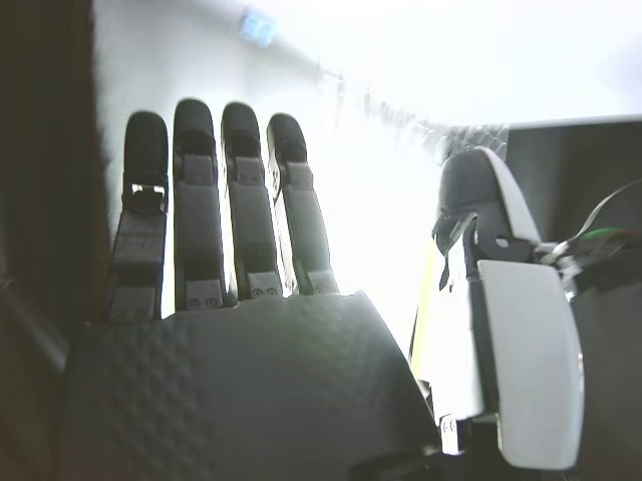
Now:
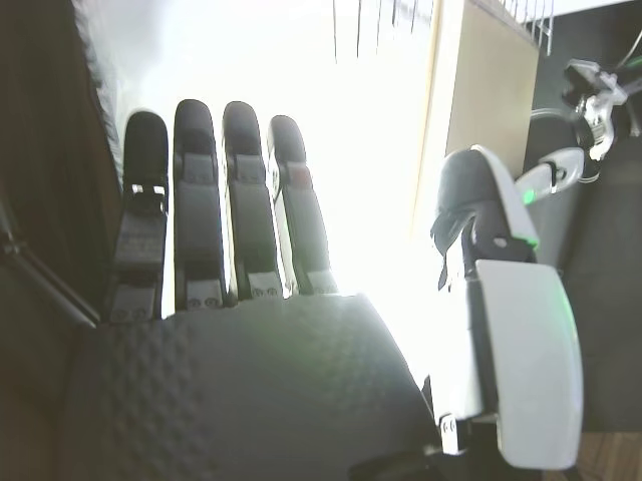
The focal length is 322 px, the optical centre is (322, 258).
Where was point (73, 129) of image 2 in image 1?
[78, 194]
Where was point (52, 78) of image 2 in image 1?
[68, 151]
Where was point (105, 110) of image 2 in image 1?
[109, 182]
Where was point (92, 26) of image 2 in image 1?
[110, 114]
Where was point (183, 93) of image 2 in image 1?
hidden
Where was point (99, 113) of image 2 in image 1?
[103, 184]
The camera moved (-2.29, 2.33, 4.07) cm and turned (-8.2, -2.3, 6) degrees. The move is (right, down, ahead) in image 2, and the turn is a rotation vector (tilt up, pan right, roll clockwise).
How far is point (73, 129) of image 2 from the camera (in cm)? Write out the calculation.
Match in image 1: (78, 194)
Lens distortion: too large to triangulate
Estimated depth ≈ 22.6 cm
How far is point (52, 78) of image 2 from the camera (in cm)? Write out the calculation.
Match in image 1: (68, 151)
Lens distortion: too large to triangulate
Estimated depth ≈ 21.3 cm
